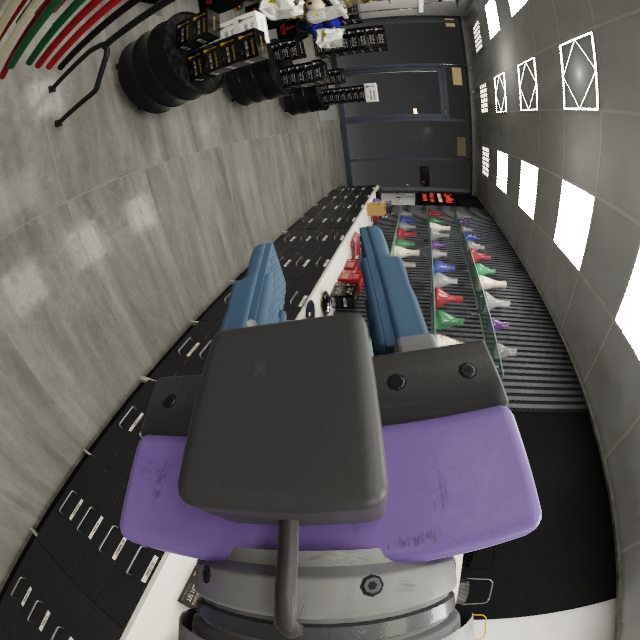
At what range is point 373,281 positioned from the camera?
0.111m

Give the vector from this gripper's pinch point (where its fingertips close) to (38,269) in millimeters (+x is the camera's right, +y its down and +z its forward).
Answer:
(-1331, -206, 834)

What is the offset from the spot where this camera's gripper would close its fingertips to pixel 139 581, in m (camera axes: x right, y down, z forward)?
(-0.672, 1.006, 0.534)

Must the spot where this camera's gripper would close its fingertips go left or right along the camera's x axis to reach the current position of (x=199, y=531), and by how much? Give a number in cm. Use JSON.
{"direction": "left", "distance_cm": 2.5}

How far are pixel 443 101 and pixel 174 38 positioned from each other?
5645 millimetres

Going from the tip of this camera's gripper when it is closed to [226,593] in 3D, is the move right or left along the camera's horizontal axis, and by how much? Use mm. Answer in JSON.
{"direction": "left", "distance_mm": 17}

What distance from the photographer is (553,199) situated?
202.6 cm

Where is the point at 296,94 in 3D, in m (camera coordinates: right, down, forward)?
(-0.275, -2.638, 2.878)

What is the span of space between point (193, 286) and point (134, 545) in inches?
69.68

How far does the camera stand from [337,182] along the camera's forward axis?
558.4cm

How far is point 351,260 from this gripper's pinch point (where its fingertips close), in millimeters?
2924

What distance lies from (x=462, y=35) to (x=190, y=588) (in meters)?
7.896

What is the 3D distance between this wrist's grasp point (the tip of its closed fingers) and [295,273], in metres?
2.350

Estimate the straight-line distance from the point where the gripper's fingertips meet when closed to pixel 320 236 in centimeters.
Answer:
307.7

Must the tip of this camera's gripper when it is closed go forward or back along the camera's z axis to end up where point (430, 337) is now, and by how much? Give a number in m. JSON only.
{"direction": "back", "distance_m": 0.069}

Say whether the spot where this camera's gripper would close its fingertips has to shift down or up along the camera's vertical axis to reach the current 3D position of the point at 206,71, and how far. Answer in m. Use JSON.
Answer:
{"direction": "up", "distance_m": 1.271}

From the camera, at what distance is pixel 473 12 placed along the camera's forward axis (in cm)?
278.8

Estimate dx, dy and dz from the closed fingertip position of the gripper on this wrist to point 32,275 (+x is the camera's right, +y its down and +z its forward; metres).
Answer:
(-1.343, -0.175, 0.806)

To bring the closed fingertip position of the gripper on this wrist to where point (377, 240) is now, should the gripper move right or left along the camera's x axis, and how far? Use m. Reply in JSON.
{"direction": "right", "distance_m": 0.025}

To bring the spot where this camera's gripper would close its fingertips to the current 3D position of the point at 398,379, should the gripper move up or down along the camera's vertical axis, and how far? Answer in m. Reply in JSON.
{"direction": "down", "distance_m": 0.047}
